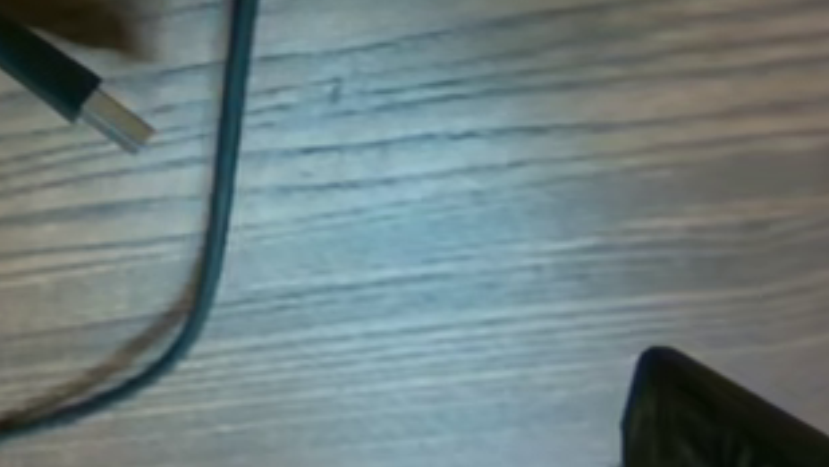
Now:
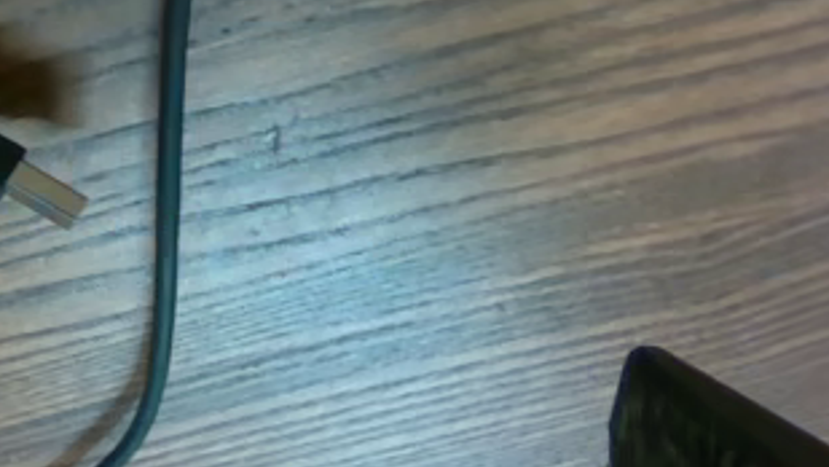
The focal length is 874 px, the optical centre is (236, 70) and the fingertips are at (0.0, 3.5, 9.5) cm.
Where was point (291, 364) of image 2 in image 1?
[330, 300]
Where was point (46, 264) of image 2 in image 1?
[111, 184]
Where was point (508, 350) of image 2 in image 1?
[540, 310]
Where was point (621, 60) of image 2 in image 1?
[684, 44]
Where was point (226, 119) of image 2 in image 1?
[290, 67]
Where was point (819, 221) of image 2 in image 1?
out of view
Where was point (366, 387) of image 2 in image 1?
[399, 329]
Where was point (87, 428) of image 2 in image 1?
[136, 336]
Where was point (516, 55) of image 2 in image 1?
[577, 31]
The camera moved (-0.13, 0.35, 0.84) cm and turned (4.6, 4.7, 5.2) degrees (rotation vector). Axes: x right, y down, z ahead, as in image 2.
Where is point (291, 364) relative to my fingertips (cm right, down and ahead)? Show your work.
Same point in image 1: (330, 300)
Lens distortion: small
Without the rotation = (330, 300) rotated by (-4.6, -4.7, -5.2) degrees = (283, 369)
Parallax in x = 283 − 291 = -8 px, too small to triangulate
Estimated depth ≈ 18.7 cm
Right of the camera = (x − centre x) × depth ÷ focal length = (291 − 236) × 18.7 ÷ 874 = 1.2 cm
Down from the camera = (y − centre y) × depth ÷ focal length = (364 − 70) × 18.7 ÷ 874 = 6.3 cm
Offset = (right, down, depth) − fingertips = (1.2, 6.3, 18.7) − (0.0, 3.5, 9.5) = (1.2, 2.8, 9.2) cm
If I closed now, would that point be between the fingertips? no
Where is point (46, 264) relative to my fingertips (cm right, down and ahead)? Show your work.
Same point in image 1: (111, 184)
Lens distortion: small
Without the rotation = (111, 184) rotated by (-4.6, -4.7, -5.2) degrees = (49, 273)
Parallax in y = 273 − 264 = 9 px, too small to triangulate
Estimated depth ≈ 17.0 cm
Right of the camera = (x − centre x) × depth ÷ focal length = (46 − 236) × 17.0 ÷ 874 = -3.7 cm
Down from the camera = (y − centre y) × depth ÷ focal length = (264 − 70) × 17.0 ÷ 874 = 3.8 cm
Offset = (right, down, depth) − fingertips = (-3.7, 3.8, 17.0) − (0.0, 3.5, 9.5) = (-3.7, 0.3, 7.5) cm
If I closed now, would that point be between the fingertips? no
